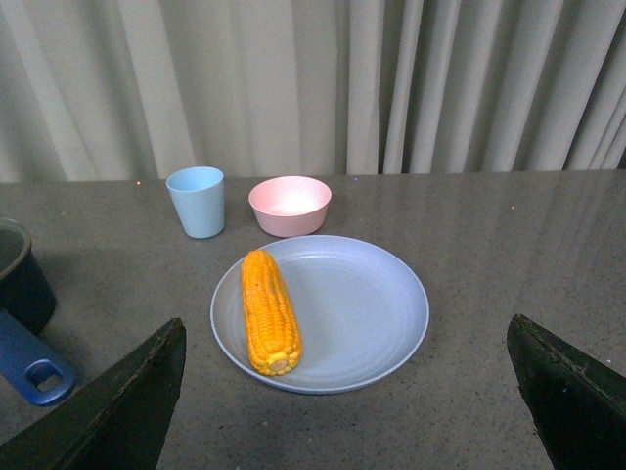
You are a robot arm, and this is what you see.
(1) Which of the corn or the cup has the larger y coordinate if y increases downward in the image?
Solution: The corn.
(2) Is nudging the corn to the left in the camera frame the way to close the gap between it and the gripper?
Solution: No.
(3) If a banner gradually covered the image from the bottom up, which of the corn or the cup would be hidden first?
Solution: The corn.
(4) For the corn and the cup to be equally far from the camera by moving only the cup, should the cup go toward the camera or away from the camera?
Solution: Toward the camera.
(5) In a depth map coloured red for near and blue for far, would the corn be redder than the cup?
Solution: Yes.
